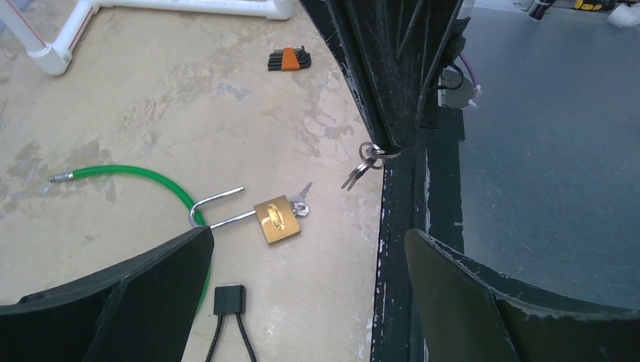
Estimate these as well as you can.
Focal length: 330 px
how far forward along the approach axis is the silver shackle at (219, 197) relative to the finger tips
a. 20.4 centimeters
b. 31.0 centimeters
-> a
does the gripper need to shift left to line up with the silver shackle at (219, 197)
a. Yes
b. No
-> a
